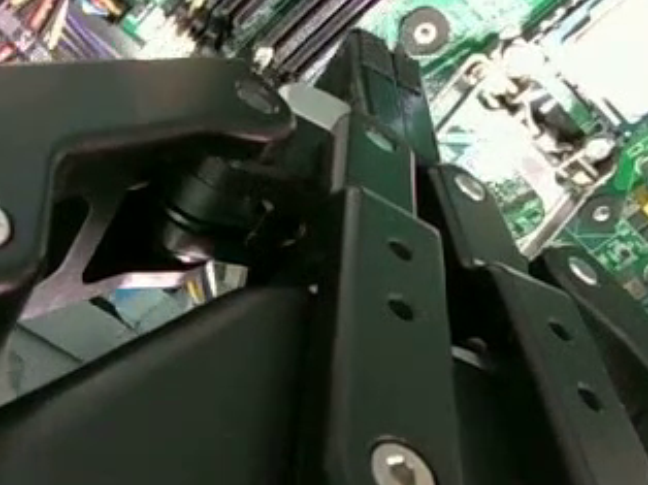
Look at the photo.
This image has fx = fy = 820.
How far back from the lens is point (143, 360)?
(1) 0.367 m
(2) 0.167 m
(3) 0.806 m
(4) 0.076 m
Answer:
(4) 0.076 m
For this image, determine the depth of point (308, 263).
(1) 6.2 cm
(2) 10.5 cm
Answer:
(2) 10.5 cm
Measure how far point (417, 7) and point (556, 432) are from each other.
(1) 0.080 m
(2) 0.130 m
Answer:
(2) 0.130 m
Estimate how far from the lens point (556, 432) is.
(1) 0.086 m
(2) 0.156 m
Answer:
(1) 0.086 m
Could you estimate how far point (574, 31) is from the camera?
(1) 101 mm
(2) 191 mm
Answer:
(2) 191 mm
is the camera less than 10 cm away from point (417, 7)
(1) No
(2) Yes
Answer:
(1) No
